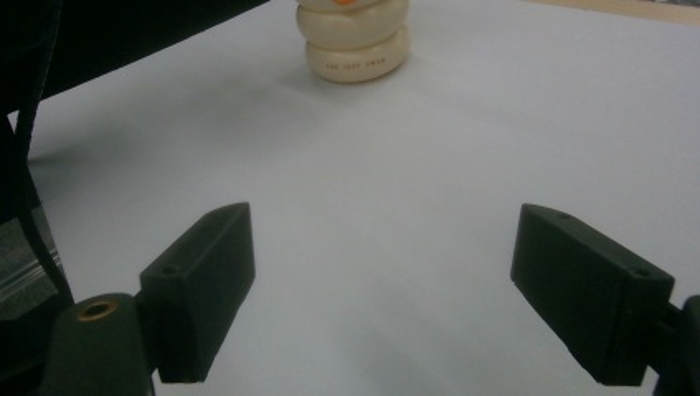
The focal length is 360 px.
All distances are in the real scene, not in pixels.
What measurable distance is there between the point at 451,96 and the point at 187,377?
28.5cm

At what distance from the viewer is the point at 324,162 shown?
0.879 feet

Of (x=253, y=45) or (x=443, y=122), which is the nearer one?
(x=443, y=122)

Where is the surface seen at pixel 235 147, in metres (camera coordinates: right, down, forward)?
(-0.095, -0.042, 0.297)

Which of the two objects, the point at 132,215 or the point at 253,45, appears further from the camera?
the point at 253,45

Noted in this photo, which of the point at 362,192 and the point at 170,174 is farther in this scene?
the point at 170,174

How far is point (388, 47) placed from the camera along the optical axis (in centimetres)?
31.7

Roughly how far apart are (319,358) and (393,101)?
216 millimetres

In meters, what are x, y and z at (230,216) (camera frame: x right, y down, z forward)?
(-0.029, 0.005, 0.088)

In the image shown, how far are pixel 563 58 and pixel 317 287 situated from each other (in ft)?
0.958

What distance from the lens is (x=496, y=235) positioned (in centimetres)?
20.4

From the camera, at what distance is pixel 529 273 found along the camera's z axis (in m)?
0.097

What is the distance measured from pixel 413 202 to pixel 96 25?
60.6 cm

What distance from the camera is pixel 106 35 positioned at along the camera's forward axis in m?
0.562

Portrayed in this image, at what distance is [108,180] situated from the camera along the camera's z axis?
0.965 ft

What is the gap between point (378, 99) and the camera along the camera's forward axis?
1.031ft

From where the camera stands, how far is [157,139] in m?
0.324

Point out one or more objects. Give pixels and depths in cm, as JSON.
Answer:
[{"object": "cup", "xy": [355, 45], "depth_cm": 30.5}]
